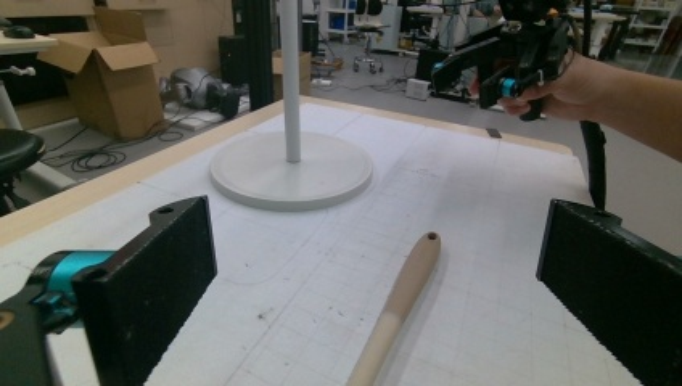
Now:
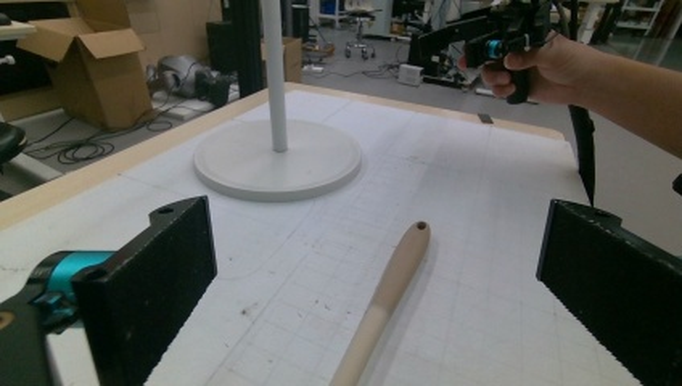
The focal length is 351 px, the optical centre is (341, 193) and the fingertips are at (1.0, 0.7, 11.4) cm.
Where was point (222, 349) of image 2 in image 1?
[240, 352]
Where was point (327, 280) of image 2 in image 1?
[340, 287]
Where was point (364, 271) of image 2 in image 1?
[376, 279]
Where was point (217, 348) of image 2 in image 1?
[235, 350]
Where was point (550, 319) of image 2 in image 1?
[560, 330]
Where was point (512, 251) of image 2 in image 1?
[521, 263]
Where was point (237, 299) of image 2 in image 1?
[253, 304]
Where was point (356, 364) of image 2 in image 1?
[369, 369]
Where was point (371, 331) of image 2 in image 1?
[384, 337]
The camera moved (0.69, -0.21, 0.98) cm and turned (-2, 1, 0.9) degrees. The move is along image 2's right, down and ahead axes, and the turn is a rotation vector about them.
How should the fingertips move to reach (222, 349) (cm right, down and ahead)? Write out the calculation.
Match in image 1: (240, 352)
Lens distortion: small
Without the rotation = (240, 352) rotated by (2, -1, -0.9) degrees = (237, 340)
Disparity in x = 237 - 222 = 15 px
Pixels from centre = 237 - 341 = -104 px
Depth = (focal length * move right - pixels from centre * move ahead) / disparity = (351 * 0.69 - (-104) * 0.98) / 15 = (242.19 - (-101.92)) / 15 = 344.11 / 15 = 22.9 cm
Right of the camera = (x - centre x) * depth / focal length = (222 - 341) * 22.9 / 351 = -7.8 cm
Down from the camera = (y - centre y) * depth / focal length = (349 - 193) * 22.9 / 351 = 10.2 cm
Offset = (right, down, depth) - fingertips = (-7.8, 10.2, 22.9) - (1.0, 0.7, 11.4) = (-8.8, 9.5, 11.5) cm
Would closing now pinch that exact spot? no
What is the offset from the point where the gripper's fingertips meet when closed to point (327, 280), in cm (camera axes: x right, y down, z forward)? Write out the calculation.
Match in image 1: (340, 287)
Lens distortion: small
Without the rotation = (340, 287) rotated by (2, -1, -0.9) degrees = (335, 274)
Disparity in x = 335 - 327 = 8 px, too small to triangulate
Estimated depth ≈ 27.9 cm
Right of the camera = (x - centre x) * depth / focal length = (327 - 341) * 27.9 / 351 = -1.1 cm
Down from the camera = (y - centre y) * depth / focal length = (280 - 193) * 27.9 / 351 = 6.9 cm
Offset = (right, down, depth) - fingertips = (-1.1, 6.9, 27.9) - (1.0, 0.7, 11.4) = (-2.1, 6.2, 16.5) cm
Would closing now pinch that exact spot? no
